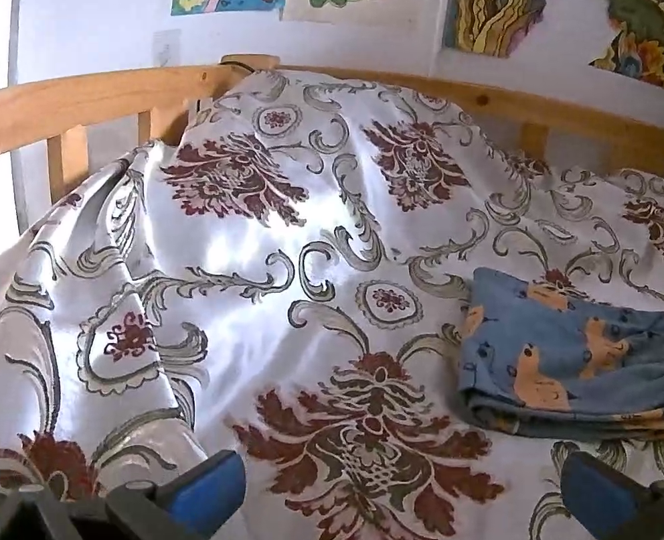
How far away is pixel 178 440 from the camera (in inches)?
8.40

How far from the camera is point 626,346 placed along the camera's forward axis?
359 mm

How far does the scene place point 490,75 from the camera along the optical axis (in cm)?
88.0

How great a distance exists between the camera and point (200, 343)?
0.992 ft

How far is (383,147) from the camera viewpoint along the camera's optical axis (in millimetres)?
644

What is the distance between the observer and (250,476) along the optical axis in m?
0.248

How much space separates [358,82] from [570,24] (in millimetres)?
457

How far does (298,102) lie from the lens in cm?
65.8

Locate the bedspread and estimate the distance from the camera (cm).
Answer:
(238,273), 38.4 cm

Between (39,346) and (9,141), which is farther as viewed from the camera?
(9,141)

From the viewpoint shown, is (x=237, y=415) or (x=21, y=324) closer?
(x=21, y=324)

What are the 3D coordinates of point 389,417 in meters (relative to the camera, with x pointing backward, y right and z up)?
(-0.319, 0.038, -0.098)

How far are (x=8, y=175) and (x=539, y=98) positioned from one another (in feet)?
4.578

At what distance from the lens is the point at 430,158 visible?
672 mm

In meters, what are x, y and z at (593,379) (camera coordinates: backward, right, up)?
(-0.332, 0.197, -0.080)

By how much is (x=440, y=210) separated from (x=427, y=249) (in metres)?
0.072

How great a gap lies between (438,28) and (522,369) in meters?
0.757

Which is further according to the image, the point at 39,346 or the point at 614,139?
the point at 614,139

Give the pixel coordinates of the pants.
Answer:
(583, 363)
